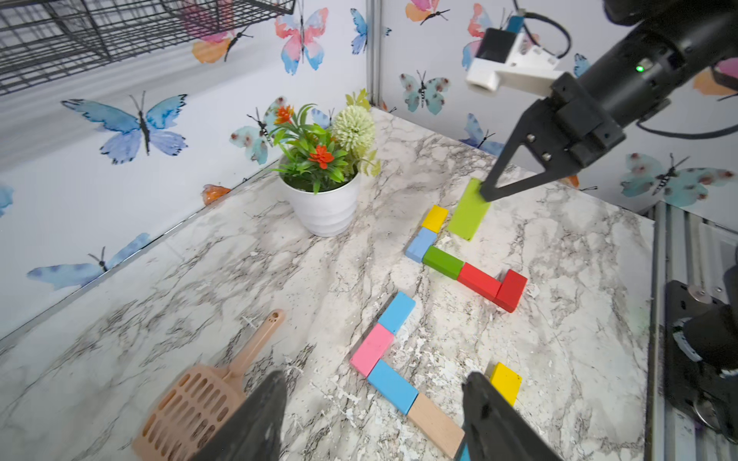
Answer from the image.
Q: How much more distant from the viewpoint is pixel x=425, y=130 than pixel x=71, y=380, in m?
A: Roughly 0.362 m.
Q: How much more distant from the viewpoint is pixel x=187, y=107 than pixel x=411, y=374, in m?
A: Roughly 0.098 m.
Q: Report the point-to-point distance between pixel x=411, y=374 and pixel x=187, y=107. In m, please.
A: Roughly 0.525 m.
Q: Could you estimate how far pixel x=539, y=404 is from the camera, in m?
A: Roughly 0.319 m.
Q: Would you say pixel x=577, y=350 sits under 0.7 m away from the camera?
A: Yes.
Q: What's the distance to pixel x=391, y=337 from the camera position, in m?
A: Roughly 0.347 m.
